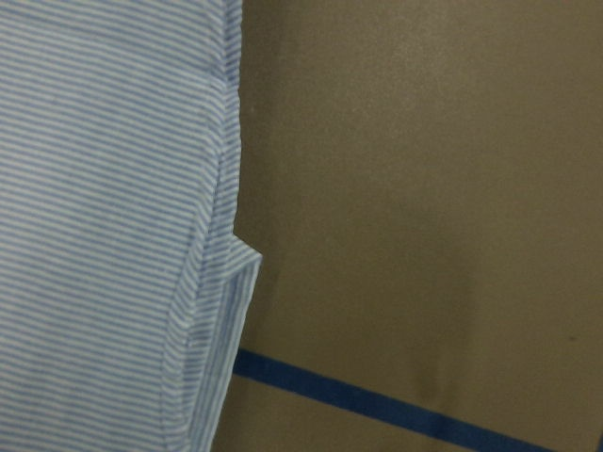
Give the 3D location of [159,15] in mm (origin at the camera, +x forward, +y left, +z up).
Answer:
(149, 49, 72)

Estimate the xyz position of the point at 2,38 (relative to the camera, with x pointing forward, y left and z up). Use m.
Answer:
(0.141, 0.098, 0.061)

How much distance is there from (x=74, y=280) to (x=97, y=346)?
0.075 ft

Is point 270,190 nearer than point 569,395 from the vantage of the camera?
Yes

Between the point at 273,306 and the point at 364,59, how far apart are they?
100mm

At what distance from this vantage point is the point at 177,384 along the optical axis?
0.148m

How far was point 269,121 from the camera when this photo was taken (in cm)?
16.1

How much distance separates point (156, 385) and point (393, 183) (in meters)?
0.112

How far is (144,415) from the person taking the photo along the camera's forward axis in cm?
14.7

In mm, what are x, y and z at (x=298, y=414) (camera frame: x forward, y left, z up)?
(164, 2, -72)

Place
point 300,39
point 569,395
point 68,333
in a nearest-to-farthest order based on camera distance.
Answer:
point 68,333
point 300,39
point 569,395

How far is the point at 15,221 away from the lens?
140 mm

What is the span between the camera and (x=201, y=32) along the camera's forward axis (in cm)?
15.1

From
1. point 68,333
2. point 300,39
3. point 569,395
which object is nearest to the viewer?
point 68,333

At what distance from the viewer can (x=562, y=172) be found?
0.597 ft

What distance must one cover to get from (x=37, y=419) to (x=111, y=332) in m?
0.036

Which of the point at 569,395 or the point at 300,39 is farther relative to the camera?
the point at 569,395

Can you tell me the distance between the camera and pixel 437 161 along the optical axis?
172 mm

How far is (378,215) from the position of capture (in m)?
0.169

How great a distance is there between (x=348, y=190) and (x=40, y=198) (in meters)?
0.106

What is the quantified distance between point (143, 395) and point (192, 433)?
0.022 m

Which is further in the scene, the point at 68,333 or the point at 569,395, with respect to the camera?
the point at 569,395

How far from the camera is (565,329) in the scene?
0.599 feet
